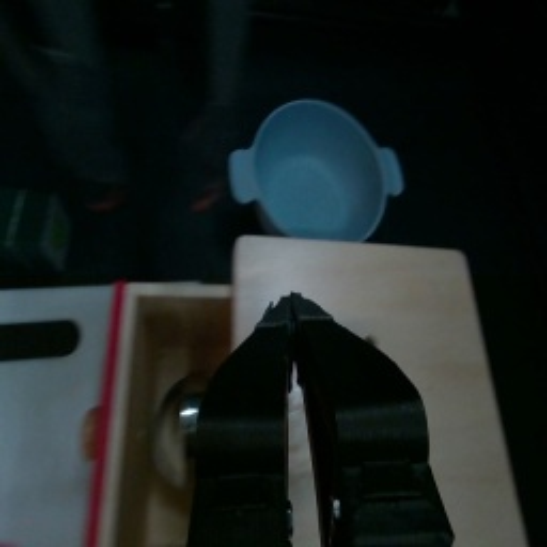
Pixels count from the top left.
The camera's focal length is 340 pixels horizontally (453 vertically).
dist the open drawer at (x=159, y=364) to point (x=263, y=526)?
(A) 12.8 centimeters
(B) 7.6 centimeters
(C) 4.6 centimeters
(D) 21.4 centimeters
(D) 21.4 centimeters
distance point (x=90, y=304) and point (x=159, y=377)
(A) 7.2 centimeters
(B) 28.4 centimeters
(C) 11.4 centimeters
(D) 18.0 centimeters
(A) 7.2 centimeters
How far back from the lens is the open drawer at (x=159, y=364)?
(A) 61.6 centimeters
(B) 40.0 centimeters
(C) 26.0 centimeters
(D) 94.9 centimeters
(C) 26.0 centimeters
What distance separates point (x=372, y=268) from the camera?
(A) 9.7 centimeters
(B) 19.2 centimeters
(B) 19.2 centimeters
need distance point (x=355, y=355) to point (x=137, y=191)
(A) 5.8 centimeters
(B) 26.9 centimeters
(C) 12.5 centimeters
(D) 58.1 centimeters
(B) 26.9 centimeters
